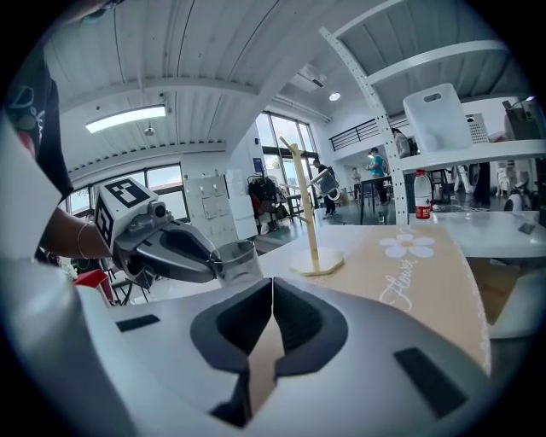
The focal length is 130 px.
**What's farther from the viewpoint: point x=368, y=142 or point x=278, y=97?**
point x=368, y=142

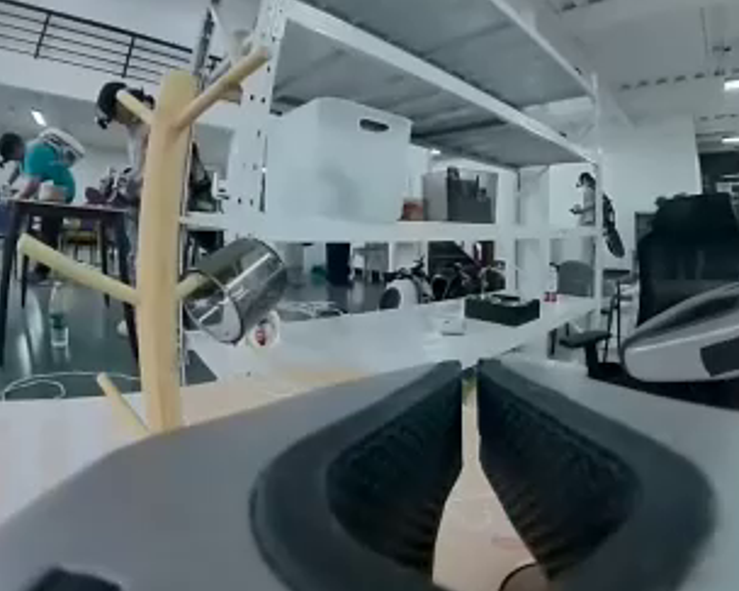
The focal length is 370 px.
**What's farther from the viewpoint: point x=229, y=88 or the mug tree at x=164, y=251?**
the mug tree at x=164, y=251

